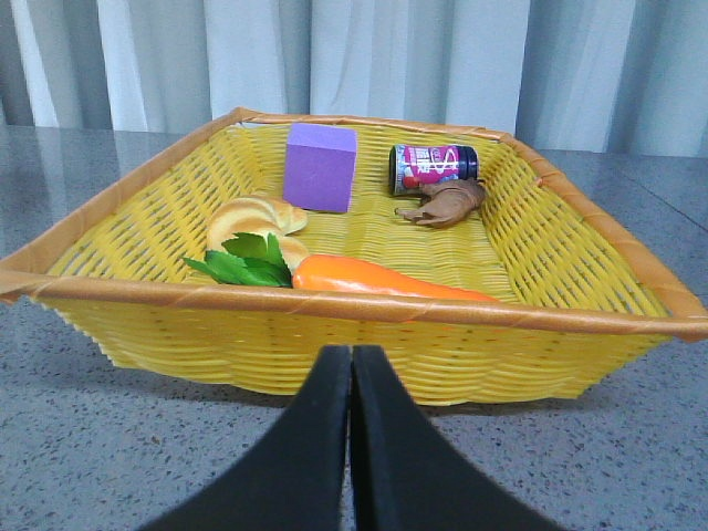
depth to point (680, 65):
694 millimetres
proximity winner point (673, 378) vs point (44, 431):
point (44, 431)
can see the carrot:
yes
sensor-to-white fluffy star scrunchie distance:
not found
